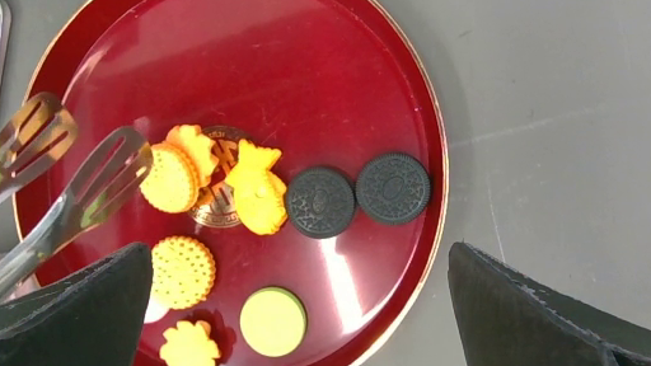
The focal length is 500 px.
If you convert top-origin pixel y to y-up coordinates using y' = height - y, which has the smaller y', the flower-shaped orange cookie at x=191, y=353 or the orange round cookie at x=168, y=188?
The flower-shaped orange cookie.
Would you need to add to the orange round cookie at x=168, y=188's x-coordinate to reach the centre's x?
Yes.
